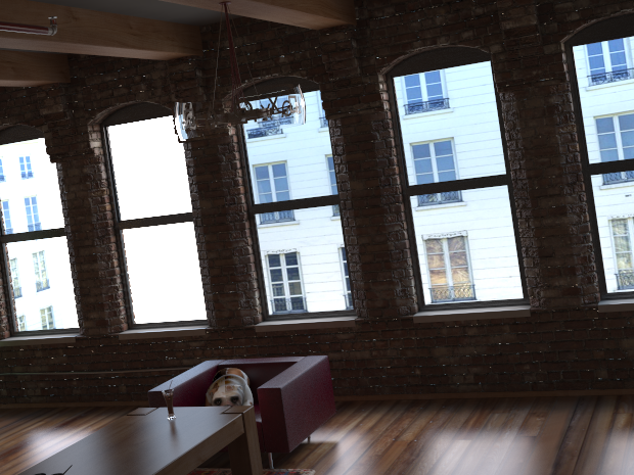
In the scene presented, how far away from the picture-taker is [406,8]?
716 centimetres

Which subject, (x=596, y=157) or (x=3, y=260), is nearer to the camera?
(x=596, y=157)

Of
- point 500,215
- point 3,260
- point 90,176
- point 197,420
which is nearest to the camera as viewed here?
point 197,420

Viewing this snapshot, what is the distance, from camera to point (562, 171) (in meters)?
6.92

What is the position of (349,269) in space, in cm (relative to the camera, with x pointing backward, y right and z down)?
(-789, 28, 27)

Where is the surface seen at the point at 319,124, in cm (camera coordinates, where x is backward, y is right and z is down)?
(-784, 2, -99)

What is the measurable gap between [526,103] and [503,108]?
8.0 inches

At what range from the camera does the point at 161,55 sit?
24.6 ft

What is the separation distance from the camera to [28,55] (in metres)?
7.98

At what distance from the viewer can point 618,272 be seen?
704cm

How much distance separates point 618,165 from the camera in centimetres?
691

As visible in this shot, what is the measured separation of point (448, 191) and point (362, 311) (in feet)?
4.11

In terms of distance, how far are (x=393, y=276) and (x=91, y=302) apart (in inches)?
121

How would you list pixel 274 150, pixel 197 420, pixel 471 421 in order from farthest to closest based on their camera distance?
1. pixel 274 150
2. pixel 471 421
3. pixel 197 420

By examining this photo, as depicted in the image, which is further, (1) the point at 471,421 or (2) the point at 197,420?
(1) the point at 471,421

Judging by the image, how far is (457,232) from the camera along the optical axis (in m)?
7.48

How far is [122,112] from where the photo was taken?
856cm

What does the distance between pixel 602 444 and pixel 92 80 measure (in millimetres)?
5412

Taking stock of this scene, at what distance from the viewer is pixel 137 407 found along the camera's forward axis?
867 cm

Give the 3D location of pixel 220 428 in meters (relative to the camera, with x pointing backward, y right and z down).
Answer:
(-5.61, -0.59, 1.15)

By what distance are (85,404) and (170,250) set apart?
1766mm

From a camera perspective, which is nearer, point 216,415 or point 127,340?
point 216,415

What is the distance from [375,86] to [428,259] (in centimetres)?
151
